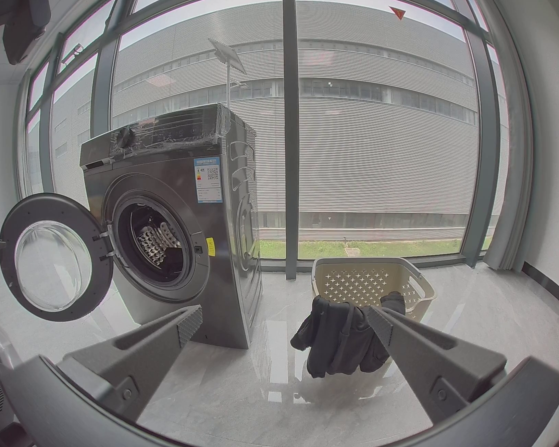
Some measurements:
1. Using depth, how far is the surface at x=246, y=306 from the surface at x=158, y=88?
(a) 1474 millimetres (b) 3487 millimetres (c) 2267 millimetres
a
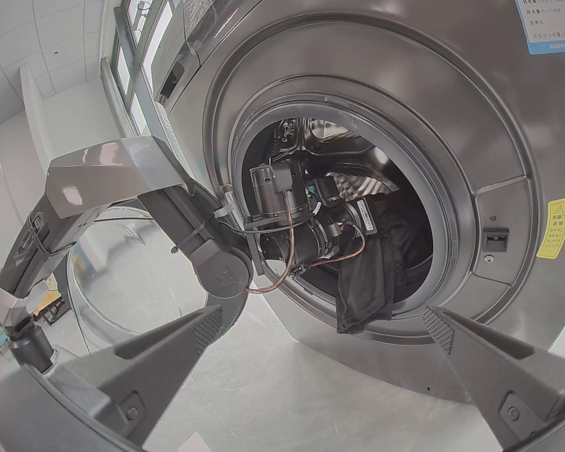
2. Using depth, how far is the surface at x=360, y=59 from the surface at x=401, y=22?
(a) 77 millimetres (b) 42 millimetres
b
